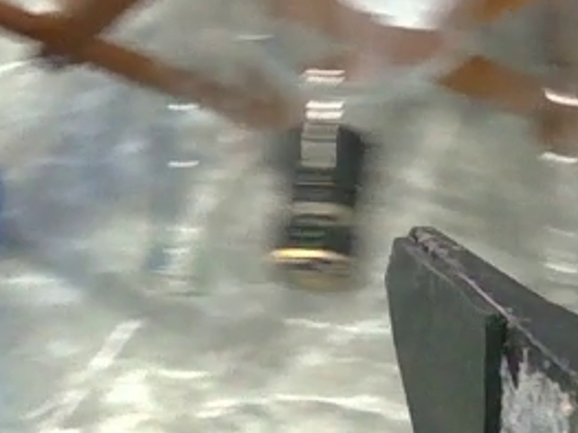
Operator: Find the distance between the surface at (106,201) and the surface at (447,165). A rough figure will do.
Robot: About 18 cm
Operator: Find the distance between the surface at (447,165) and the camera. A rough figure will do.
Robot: About 47 cm
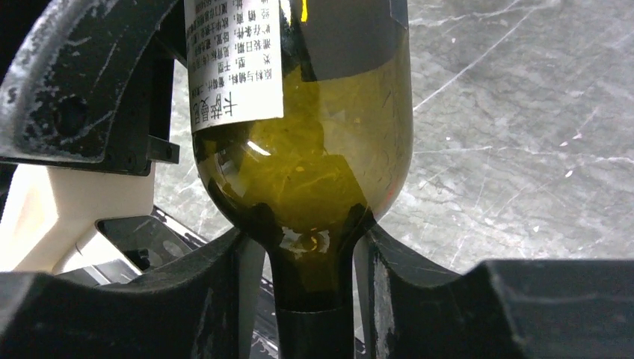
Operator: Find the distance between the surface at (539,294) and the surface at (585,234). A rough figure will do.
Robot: About 40 cm
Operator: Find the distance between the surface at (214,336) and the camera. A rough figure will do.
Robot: About 8 cm
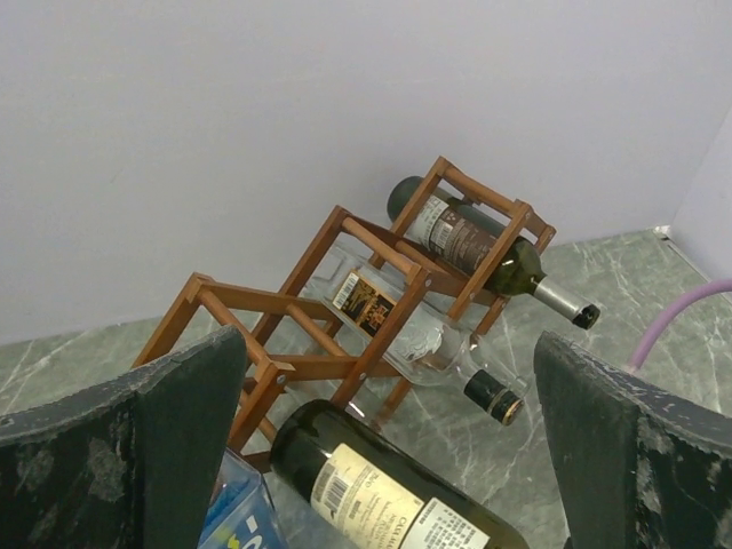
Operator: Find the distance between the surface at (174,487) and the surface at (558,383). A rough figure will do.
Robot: About 9 cm
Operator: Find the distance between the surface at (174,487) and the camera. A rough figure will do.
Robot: About 11 cm
